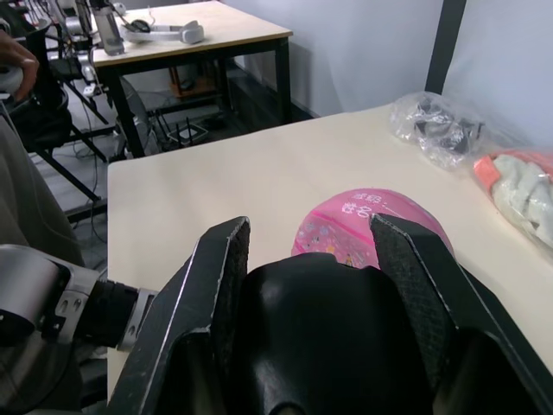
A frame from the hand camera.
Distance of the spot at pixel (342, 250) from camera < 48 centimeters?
yep

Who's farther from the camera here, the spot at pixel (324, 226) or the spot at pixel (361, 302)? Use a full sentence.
Ranking the spot at pixel (324, 226) and the spot at pixel (361, 302) by depth, the farther comes out as the spot at pixel (324, 226).

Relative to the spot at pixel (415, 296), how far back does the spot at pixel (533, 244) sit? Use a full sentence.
From the viewpoint, the spot at pixel (533, 244) is farther than the spot at pixel (415, 296) by approximately 43.4 centimeters.

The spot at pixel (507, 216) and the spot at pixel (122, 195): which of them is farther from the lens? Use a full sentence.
For the spot at pixel (507, 216) versus the spot at pixel (122, 195), the deeper object is the spot at pixel (122, 195).

